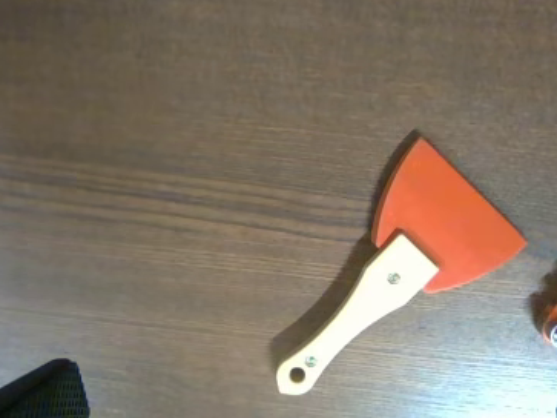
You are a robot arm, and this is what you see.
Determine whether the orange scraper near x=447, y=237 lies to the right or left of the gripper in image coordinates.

Right.

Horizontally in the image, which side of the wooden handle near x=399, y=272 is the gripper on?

Left.

